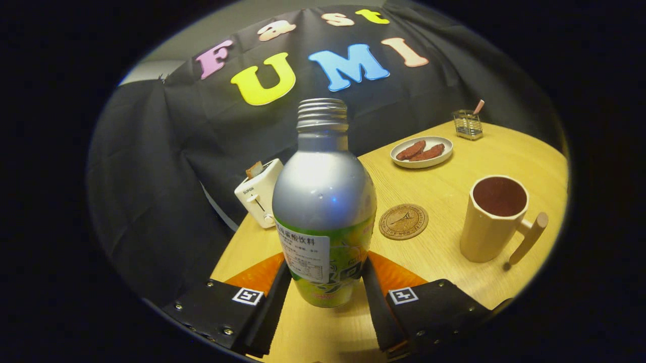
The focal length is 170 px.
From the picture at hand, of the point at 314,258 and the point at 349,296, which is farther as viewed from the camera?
the point at 349,296

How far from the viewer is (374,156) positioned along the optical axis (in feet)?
2.016

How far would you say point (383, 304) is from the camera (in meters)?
0.063

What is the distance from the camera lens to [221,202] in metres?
0.754

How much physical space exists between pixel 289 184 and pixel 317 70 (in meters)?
0.773

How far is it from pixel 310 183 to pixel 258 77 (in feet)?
2.654

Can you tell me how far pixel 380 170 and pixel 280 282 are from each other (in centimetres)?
45.8

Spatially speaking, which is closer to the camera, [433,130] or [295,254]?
[295,254]

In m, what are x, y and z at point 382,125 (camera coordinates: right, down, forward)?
(0.250, -0.328, 0.682)

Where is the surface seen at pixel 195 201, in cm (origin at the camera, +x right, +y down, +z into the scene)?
(-62.3, 7.2, 59.1)

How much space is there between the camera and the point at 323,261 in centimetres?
8.8

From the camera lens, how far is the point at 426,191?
0.304 metres

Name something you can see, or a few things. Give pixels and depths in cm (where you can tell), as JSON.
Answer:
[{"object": "small wire holder", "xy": [468, 124]}, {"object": "wooden table", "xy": [444, 191], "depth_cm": 27.8}, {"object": "plate", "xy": [421, 160], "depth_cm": 37.6}, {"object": "round brown coaster", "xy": [403, 221], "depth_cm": 26.0}, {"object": "silver bottle", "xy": [324, 201], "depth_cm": 7.6}, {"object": "white toaster", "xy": [258, 194], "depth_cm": 37.1}]

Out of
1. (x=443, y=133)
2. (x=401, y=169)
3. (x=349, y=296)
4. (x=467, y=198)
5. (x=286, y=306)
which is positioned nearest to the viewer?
(x=349, y=296)

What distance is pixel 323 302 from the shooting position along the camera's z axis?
0.115m

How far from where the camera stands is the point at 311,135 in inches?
3.19

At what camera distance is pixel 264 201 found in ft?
1.248

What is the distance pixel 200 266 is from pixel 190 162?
0.592 metres
